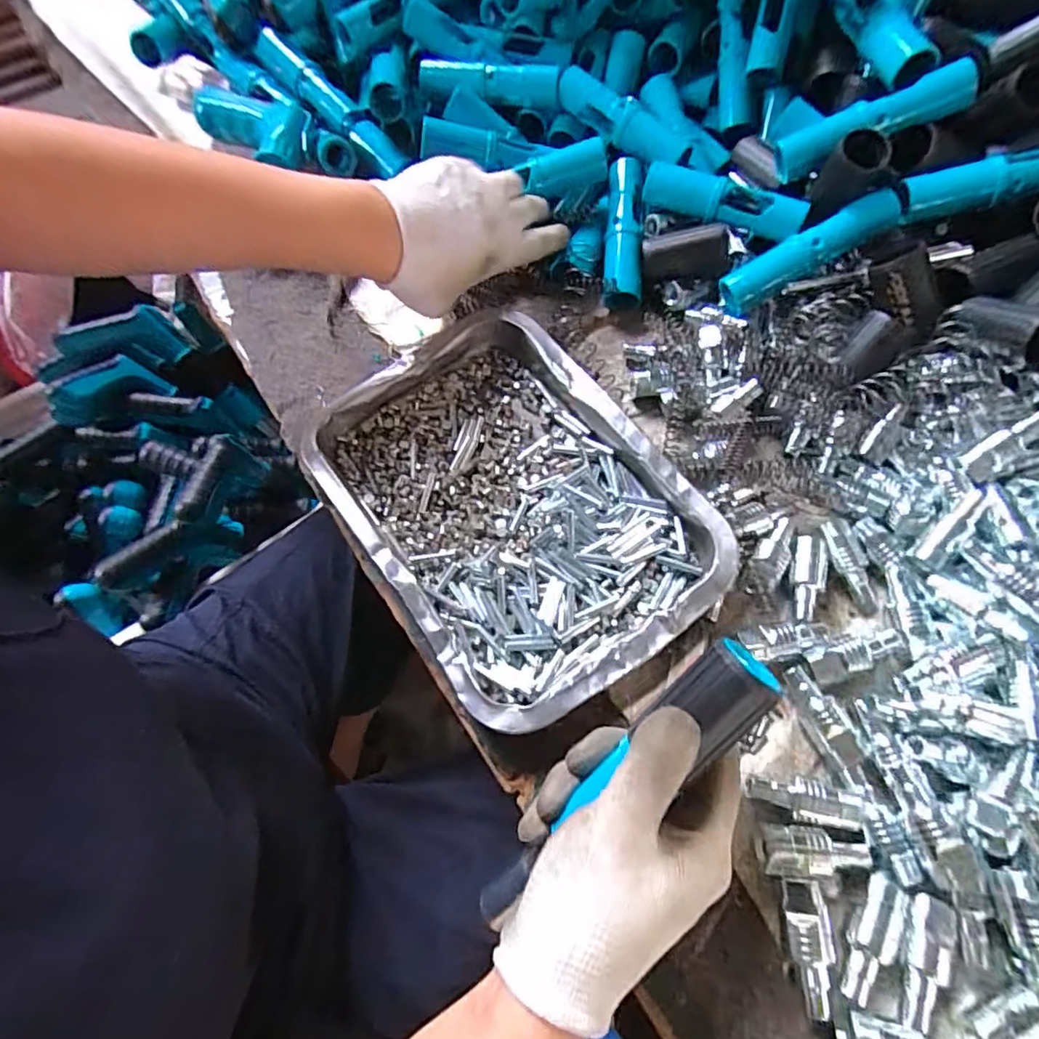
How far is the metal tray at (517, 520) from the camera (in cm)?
36.3
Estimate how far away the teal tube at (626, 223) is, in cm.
44.6
